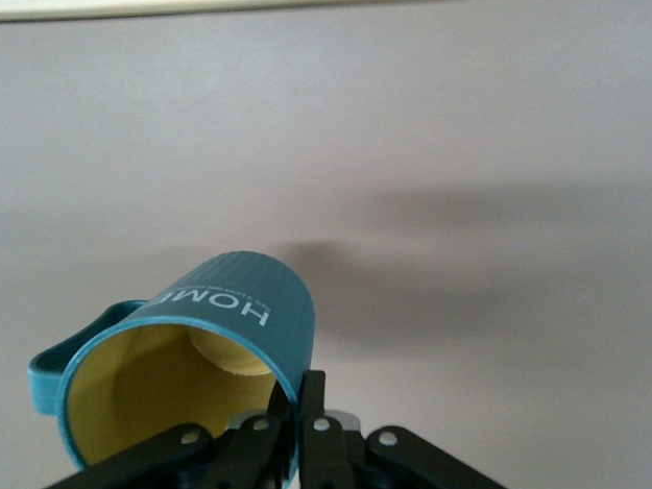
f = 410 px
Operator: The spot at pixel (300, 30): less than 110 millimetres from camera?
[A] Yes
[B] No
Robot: [B] No
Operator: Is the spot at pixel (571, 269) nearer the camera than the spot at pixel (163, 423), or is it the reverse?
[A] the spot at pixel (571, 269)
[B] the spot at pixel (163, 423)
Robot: [B] the spot at pixel (163, 423)
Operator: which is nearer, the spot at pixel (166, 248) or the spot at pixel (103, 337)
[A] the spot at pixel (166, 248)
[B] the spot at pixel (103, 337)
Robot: [B] the spot at pixel (103, 337)
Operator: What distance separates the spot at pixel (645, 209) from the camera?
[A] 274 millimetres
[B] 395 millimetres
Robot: [A] 274 millimetres
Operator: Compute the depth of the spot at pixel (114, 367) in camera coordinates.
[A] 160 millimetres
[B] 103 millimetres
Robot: [A] 160 millimetres
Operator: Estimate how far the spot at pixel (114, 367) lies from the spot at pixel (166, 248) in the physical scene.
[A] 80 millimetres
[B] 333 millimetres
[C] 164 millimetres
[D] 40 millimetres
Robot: [C] 164 millimetres
